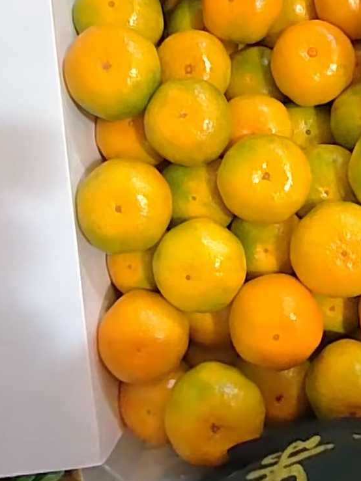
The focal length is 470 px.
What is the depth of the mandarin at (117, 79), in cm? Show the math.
Opposite edges: (62, 73), (161, 73)
Physical size ≈ 7.4 cm
Size in the image = 161 - 62 = 99 px
Depth = focal length * physical size / size in the image = 470 * 7.4 / 99 = 35.1 cm
